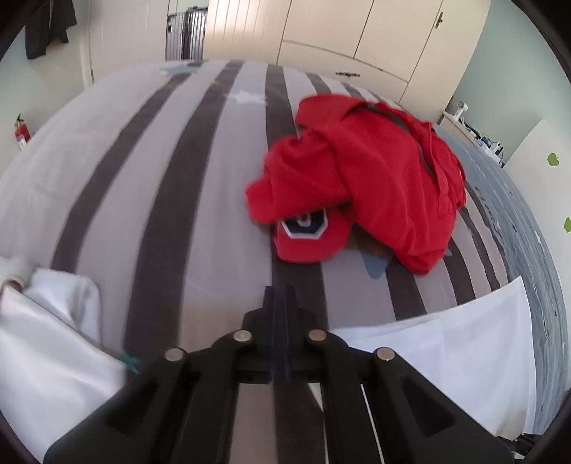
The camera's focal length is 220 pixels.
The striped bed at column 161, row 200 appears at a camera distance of 8 inches.
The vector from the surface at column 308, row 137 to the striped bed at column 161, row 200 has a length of 6 inches.
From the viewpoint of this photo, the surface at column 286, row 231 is 7 inches away.
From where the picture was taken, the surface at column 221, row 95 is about 13 inches away.
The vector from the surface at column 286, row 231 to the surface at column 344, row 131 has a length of 4 inches.
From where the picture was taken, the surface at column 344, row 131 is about 7 inches away.
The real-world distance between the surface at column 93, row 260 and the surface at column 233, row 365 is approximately 7 inches.
